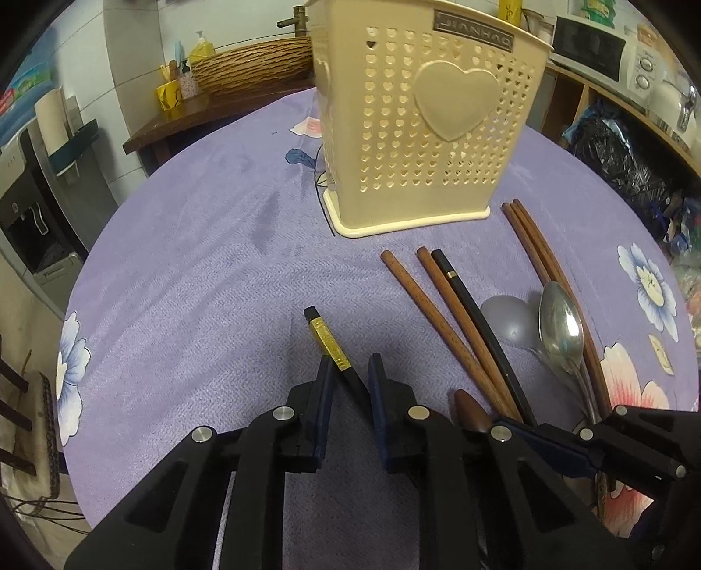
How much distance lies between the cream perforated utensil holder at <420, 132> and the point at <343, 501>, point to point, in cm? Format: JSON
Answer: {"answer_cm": 18.7}
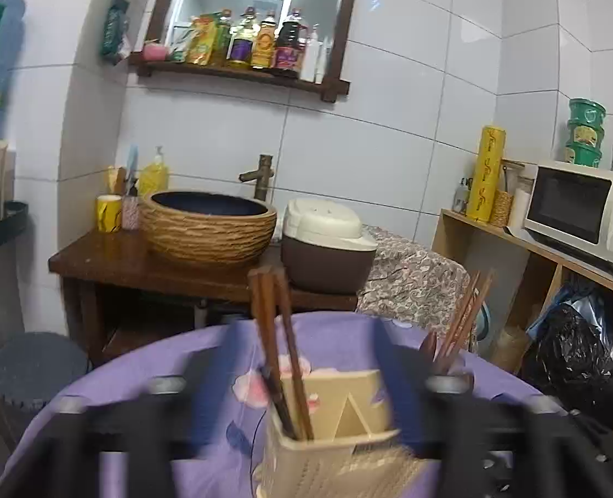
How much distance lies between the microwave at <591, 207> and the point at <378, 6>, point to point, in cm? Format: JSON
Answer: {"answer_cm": 103.0}
